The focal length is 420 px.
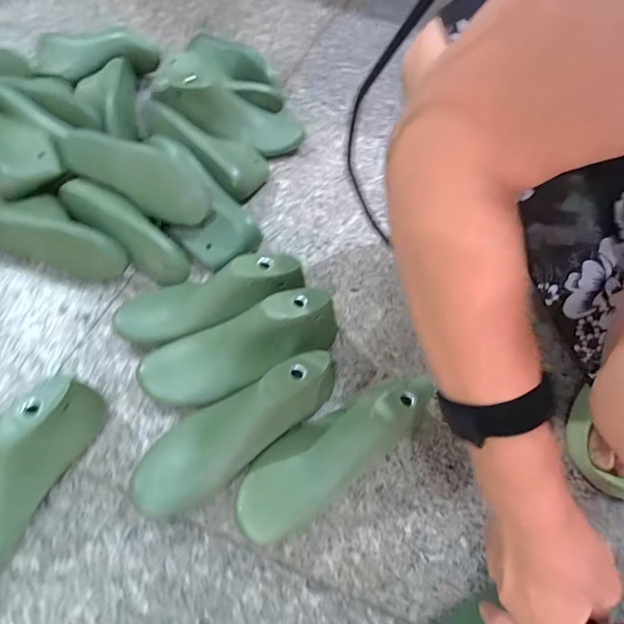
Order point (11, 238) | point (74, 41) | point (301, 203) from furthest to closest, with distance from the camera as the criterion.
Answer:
point (74, 41), point (301, 203), point (11, 238)

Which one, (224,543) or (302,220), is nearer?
(224,543)

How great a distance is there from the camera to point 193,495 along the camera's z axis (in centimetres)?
37.0

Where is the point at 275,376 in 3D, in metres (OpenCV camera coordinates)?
(-0.032, 0.057, 0.372)

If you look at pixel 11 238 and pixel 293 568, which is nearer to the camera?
pixel 293 568

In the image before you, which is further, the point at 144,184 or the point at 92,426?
the point at 144,184

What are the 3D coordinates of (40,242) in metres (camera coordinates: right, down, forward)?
(-0.304, -0.079, 0.471)

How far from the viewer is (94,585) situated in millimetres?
353

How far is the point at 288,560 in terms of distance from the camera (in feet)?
1.205

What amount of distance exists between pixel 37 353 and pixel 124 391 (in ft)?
0.366

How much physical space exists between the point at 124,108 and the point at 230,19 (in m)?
0.422

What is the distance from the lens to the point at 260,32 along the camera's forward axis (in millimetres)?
871

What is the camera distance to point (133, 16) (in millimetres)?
854

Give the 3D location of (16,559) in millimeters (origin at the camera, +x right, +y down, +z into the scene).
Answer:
(-253, 212, 360)

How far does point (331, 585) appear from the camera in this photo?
0.359 metres

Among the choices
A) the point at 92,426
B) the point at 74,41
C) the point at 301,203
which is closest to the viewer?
the point at 92,426

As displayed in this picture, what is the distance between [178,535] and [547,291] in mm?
370

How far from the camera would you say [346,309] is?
1.667 feet

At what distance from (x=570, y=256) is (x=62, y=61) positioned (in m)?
0.792

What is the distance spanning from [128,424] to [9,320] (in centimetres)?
19.9

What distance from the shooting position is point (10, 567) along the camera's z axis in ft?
1.169

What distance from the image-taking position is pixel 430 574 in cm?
36.8

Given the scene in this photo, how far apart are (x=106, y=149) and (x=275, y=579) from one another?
499mm
